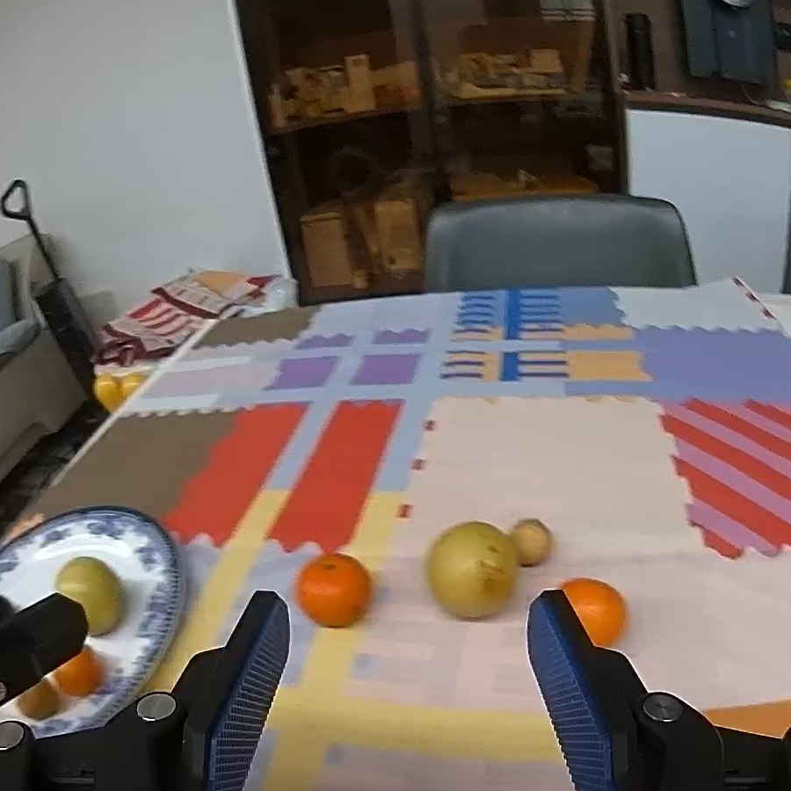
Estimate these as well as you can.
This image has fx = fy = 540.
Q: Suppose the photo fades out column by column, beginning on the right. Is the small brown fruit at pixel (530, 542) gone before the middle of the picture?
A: yes
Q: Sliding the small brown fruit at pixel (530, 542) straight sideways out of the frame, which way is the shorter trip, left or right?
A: right
